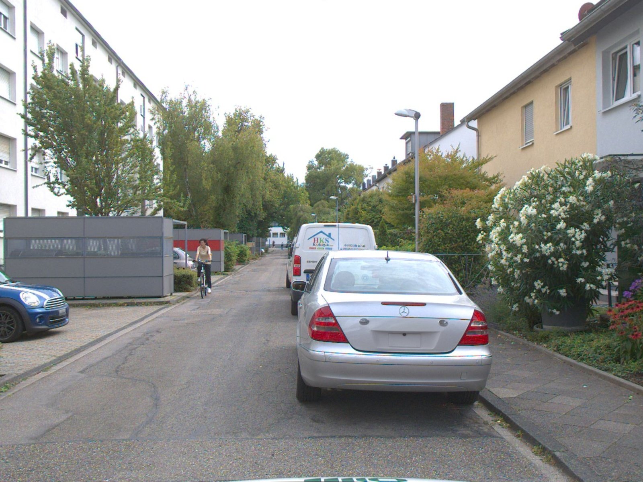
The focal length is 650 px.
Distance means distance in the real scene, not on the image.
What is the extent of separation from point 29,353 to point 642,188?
9211 millimetres

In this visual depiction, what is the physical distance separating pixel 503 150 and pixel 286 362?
1545 cm

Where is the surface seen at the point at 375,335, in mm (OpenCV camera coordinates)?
(449, 761, 5449)

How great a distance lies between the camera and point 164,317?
14.4m

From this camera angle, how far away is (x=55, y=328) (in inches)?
455

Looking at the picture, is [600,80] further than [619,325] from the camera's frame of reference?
Yes

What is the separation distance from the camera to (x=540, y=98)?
60.6 feet

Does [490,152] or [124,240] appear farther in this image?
[490,152]

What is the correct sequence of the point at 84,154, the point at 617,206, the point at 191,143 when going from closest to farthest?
the point at 617,206 → the point at 84,154 → the point at 191,143

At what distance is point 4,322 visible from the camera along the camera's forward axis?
36.4ft

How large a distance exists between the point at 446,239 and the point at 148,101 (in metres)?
45.8

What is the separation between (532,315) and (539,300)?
150cm

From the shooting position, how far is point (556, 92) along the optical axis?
17358 millimetres

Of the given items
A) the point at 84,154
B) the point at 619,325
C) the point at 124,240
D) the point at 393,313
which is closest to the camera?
the point at 393,313

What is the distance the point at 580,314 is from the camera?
9571 mm

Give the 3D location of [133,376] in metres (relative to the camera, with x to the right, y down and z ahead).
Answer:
(-2.25, 1.55, 7.77)

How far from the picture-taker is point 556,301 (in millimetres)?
9506

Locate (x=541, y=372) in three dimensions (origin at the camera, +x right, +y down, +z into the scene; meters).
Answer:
(2.50, 1.43, 7.39)

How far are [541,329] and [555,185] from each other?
2.16 metres

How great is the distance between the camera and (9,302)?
36.8ft

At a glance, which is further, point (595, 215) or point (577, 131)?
point (577, 131)

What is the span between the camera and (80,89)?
2271 centimetres

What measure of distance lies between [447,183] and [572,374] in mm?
11862
